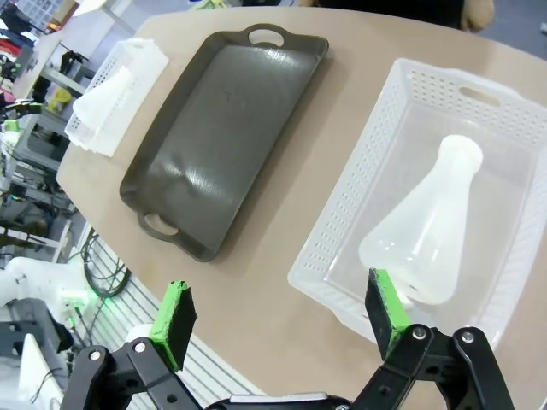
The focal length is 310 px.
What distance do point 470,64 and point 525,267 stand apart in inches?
11.87

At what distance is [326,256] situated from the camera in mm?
357

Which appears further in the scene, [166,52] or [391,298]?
[166,52]

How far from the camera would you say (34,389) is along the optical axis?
0.748m

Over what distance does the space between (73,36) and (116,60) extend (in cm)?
477.3

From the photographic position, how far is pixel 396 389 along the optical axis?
0.087 metres

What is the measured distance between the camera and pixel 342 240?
36.9cm

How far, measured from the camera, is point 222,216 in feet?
1.503

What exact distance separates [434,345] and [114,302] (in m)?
0.815

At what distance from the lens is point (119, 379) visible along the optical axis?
10.1 centimetres

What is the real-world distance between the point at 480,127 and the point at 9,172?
100.63 inches

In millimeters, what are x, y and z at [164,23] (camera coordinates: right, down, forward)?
(-311, -540, 725)

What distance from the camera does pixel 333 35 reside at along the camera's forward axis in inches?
18.04

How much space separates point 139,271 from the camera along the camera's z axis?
1.699ft

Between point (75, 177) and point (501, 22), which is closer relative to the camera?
point (75, 177)

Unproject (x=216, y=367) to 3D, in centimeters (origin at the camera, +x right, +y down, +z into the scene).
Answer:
(-11.4, 30.4, 55.6)

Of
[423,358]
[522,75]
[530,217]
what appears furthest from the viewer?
[522,75]

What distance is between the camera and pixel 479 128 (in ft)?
1.067

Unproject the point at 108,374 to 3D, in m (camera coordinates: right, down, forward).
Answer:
(-0.066, 0.064, 0.099)

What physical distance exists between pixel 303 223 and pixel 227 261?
0.410 feet

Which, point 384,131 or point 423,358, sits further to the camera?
point 384,131

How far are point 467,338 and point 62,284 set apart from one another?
91.7cm

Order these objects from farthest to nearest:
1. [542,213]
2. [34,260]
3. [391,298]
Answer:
[34,260], [542,213], [391,298]
